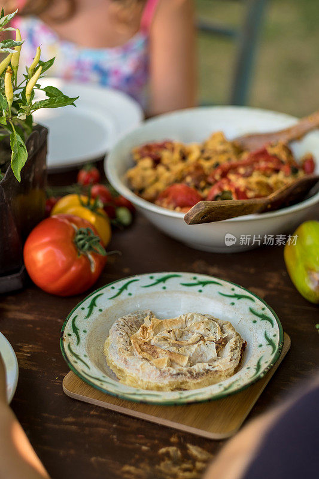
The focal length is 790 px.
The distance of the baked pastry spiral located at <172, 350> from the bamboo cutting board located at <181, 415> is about 2.5 inches.
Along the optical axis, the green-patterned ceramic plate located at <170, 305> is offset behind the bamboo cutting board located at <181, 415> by 5.0 inches.
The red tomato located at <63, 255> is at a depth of 34.7 inches.
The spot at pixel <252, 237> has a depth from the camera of 38.3 inches.
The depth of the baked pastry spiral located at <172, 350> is 30.4 inches.
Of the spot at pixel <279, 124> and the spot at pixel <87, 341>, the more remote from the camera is the spot at pixel <279, 124>.
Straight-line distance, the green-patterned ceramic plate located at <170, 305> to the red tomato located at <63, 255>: 5.2 inches.
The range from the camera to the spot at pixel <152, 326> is 31.7 inches.
